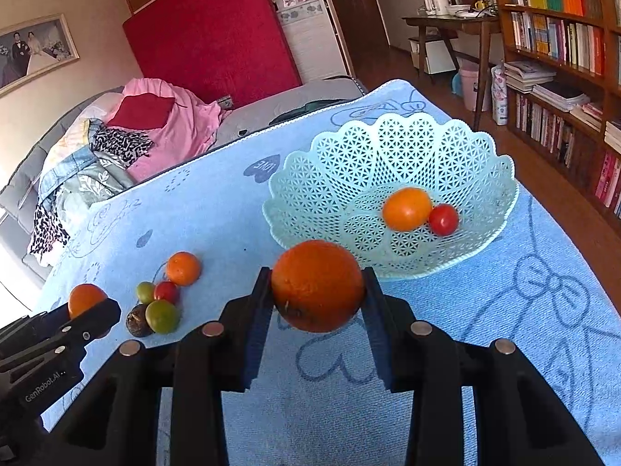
Question: A speaker who always confuses left and right asks for 'the left one' of the round orange near (318, 286) and the small red tomato near (443, 220) in this picture. Which do they actually want, the round orange near (318, 286) or the small red tomato near (443, 220)?
Answer: the small red tomato

Question: If my eyes are on the small red tomato near (443, 220) and I'm where the camera is, should I glance left or right to spot the round orange near (318, 286)?
Answer: left

Question: If a background remover erased everything farther away than the nearer of the orange tomato near (406, 208) and the round orange near (318, 286), would the orange tomato near (406, 208) be erased?
Answer: yes

Question: If the camera fired its flash, would the orange tomato near (406, 208) catch less of that light than the round orange near (318, 286)?
Answer: yes

